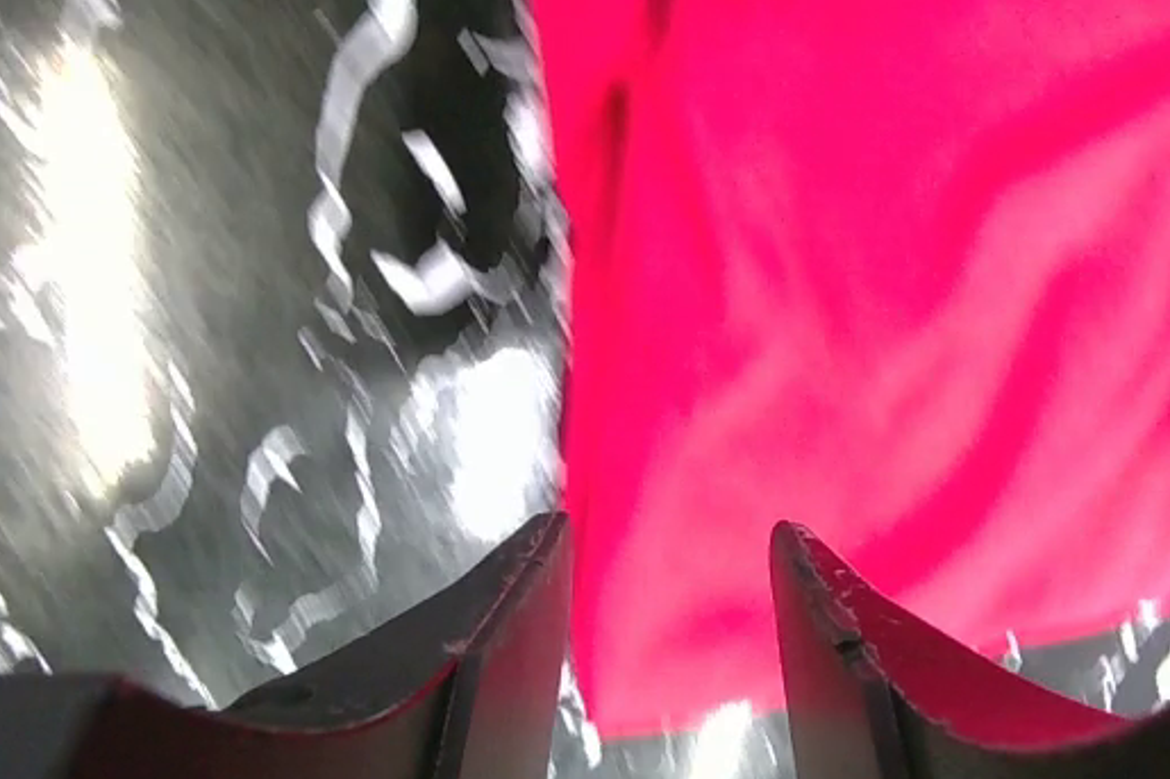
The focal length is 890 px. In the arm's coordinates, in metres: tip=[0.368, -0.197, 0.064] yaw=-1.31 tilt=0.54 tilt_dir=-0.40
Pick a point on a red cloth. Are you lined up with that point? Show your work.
Red cloth: at (955, 173)
Spot straight below the gripper: (605, 437)
Error right in the picture: about 0.075 m
Error up in the picture: about 0.051 m
Picture right, in the arm's axes = (cos(yaw), sin(yaw)) = (cos(-1.31), sin(-1.31)) = (0.258, -0.966)
Picture up, in the arm's axes = (-sin(yaw), cos(yaw)) = (0.966, 0.258)
Move = error right * picture right + error up * picture up = 0.075 * (0.258, -0.966) + 0.051 * (0.966, 0.258) = (0.069, -0.059) m
Goal = tip + move = (0.368, -0.197) + (0.069, -0.059) = (0.437, -0.256) m
Length of the move = sqrt(0.069^2 + (-0.059)^2) = 0.091 m
Lined up (within 0.02 m)? 0.091 >= 0.02, so no
